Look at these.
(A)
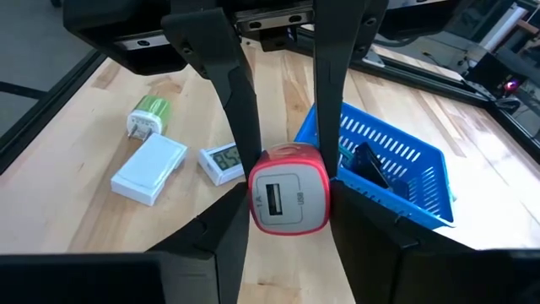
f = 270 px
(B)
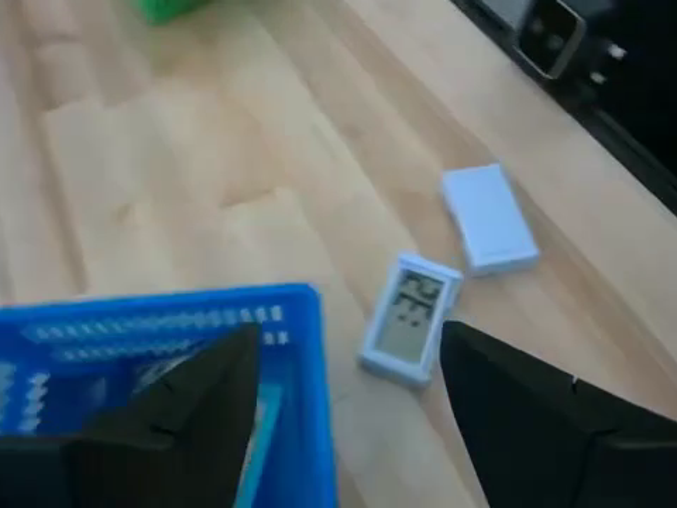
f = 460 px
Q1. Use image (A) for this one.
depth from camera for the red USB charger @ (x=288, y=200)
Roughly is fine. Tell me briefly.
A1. Maybe 10 cm.

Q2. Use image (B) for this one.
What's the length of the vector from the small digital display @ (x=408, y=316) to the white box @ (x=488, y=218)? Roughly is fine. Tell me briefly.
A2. roughly 7 cm

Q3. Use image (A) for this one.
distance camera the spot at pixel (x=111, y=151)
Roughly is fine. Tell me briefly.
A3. Around 24 cm.

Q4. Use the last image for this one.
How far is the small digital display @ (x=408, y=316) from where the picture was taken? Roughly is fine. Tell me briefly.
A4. That's 23 cm.

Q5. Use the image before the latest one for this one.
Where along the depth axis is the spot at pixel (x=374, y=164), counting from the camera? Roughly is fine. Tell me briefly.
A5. Roughly 28 cm from the viewpoint.

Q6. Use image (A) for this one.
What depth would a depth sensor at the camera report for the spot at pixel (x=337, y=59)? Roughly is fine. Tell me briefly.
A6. Somewhere near 11 cm.

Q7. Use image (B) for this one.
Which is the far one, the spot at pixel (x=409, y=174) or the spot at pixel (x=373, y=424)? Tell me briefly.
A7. The spot at pixel (x=409, y=174) is the farther one.

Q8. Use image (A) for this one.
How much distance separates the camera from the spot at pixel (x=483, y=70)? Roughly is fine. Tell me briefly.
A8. Approximately 290 cm.

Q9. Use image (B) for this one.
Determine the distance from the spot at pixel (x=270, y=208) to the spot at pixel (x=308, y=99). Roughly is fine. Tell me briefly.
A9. Looks like 9 cm.

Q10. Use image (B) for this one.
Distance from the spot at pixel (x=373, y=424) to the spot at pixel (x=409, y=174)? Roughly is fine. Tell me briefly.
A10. Somewhere around 15 cm.

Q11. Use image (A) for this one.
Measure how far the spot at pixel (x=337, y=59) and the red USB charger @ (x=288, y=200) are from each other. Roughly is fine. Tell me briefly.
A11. approx 6 cm

